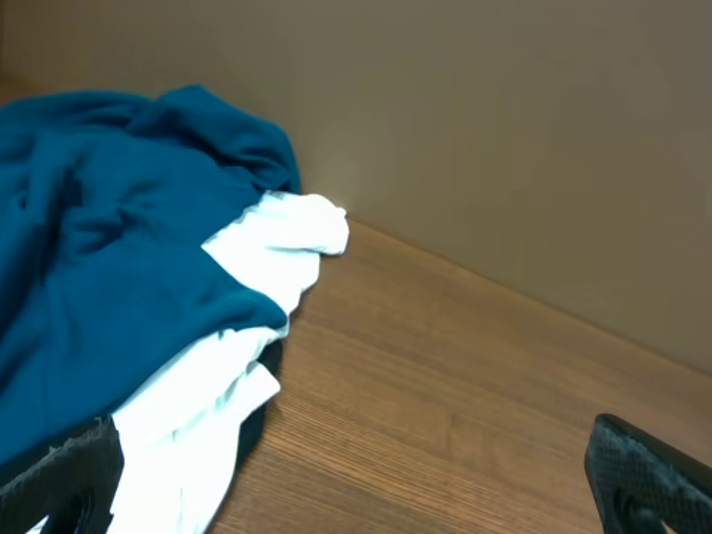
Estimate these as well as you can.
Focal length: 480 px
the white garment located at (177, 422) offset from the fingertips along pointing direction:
12 centimeters
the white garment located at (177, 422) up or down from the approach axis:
down
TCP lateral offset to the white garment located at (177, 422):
left: 10 centimeters
